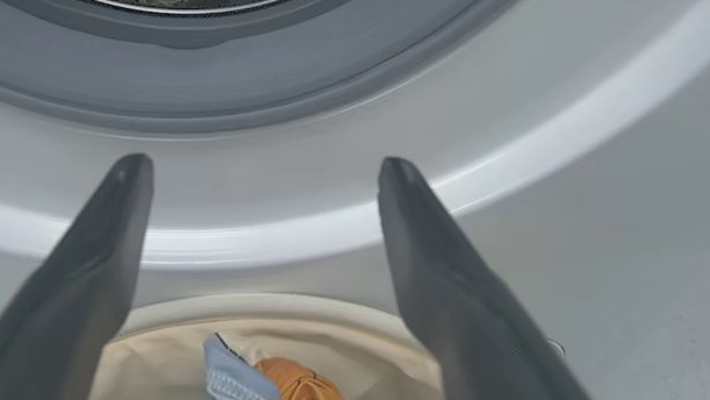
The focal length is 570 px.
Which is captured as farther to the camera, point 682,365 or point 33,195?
point 682,365

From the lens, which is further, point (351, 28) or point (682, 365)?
point (682, 365)

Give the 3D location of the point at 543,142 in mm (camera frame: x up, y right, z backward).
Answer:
(27, 87, -278)

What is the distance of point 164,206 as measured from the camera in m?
0.301

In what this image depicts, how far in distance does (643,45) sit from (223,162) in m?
0.195

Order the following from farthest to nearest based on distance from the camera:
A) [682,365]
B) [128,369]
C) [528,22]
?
1. [682,365]
2. [128,369]
3. [528,22]

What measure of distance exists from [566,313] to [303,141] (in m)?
0.220

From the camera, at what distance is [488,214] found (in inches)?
11.74

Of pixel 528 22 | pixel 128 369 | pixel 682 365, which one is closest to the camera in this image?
pixel 528 22

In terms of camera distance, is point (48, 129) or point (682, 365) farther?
point (682, 365)

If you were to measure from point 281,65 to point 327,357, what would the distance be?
0.593 feet

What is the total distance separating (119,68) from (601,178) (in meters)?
0.232

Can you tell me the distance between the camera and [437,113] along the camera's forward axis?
0.270 meters

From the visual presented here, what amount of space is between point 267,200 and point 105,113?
9.8 cm

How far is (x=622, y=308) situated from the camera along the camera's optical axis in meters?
0.398

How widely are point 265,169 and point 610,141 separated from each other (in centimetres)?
16.0

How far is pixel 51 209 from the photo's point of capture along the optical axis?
0.955ft

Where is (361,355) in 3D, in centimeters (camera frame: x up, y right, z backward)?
(-8.8, 0.3, -34.5)

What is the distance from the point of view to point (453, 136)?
282 mm

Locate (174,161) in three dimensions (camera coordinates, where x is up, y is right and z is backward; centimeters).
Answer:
(1.8, -9.0, -27.9)

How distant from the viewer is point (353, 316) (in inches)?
12.86

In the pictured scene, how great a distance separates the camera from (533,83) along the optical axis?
0.853ft

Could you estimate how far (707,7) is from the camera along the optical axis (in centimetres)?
23.2
